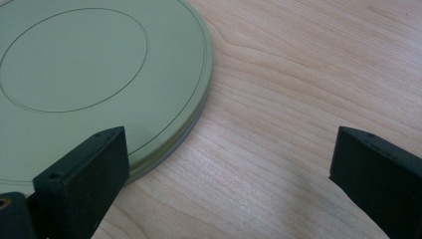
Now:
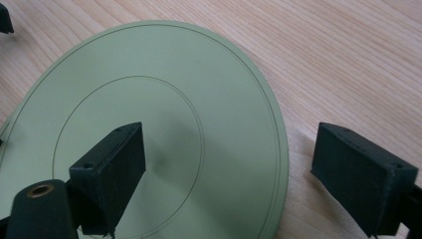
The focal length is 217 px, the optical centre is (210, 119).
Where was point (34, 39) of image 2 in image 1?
out of view
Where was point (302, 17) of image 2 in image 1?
out of view
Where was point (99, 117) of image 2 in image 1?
[81, 21]
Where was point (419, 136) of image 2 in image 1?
[312, 36]
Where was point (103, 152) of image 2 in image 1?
on the gripper
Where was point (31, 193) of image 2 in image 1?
on the gripper
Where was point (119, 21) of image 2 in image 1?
out of view
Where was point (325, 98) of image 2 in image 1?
[256, 19]
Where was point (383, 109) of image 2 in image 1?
[291, 23]
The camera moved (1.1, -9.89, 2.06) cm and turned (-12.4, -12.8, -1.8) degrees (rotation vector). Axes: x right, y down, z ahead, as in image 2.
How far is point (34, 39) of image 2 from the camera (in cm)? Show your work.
Same point in image 1: out of view, so can't triangulate
Depth by eye ~ 16.8 cm
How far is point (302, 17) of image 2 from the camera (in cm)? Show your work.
Same point in image 1: out of view, so can't triangulate
Depth by eye ~ 13.2 cm
